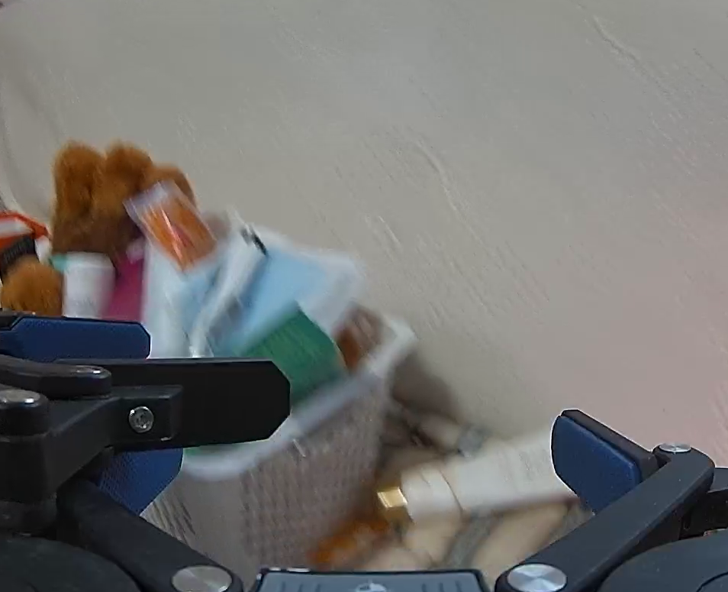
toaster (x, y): not in frame
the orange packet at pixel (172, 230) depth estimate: 0.370 m
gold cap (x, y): (394, 504)
